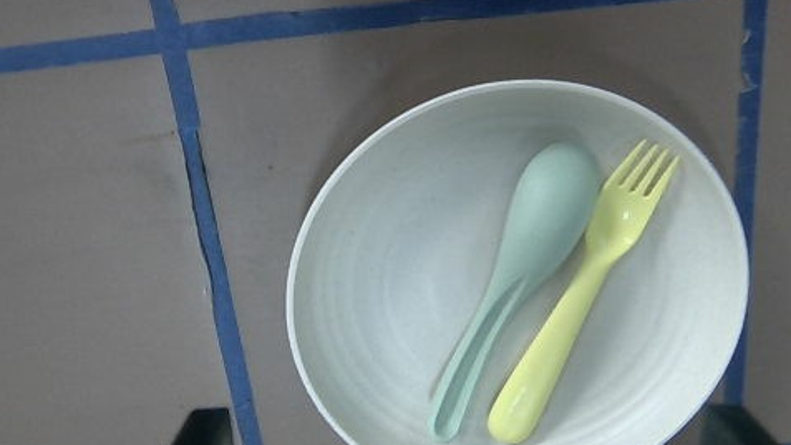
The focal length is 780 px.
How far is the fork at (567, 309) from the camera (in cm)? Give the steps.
True size ~ 15.4 cm
Edge pixels: (497, 438), (657, 145)
Size in the image = sqrt((657 - 497)**2 + (438 - 145)**2) = 334 px
Distance from the camera = focal length * true size / size in the image = 780 * 15.4 / 334 = 36.0 cm
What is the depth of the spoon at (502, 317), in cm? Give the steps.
True size ~ 14.3 cm
Edge pixels: (451, 437), (576, 147)
Size in the image = sqrt((576 - 451)**2 + (437 - 147)**2) = 316 px
Distance from the camera = focal length * true size / size in the image = 780 * 14.3 / 316 = 35.3 cm
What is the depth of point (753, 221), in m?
0.354
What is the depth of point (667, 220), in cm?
34.5
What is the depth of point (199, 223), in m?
0.338
